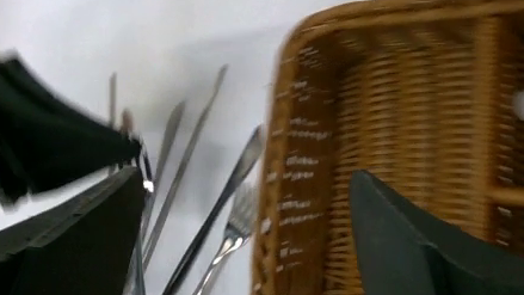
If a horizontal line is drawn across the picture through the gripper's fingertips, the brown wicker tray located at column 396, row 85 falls above it.
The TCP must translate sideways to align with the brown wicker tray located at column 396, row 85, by 0.092 metres to the right.
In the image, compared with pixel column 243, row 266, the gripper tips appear higher.
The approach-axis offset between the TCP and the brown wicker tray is 0.130 metres.
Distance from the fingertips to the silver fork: 0.241 metres.
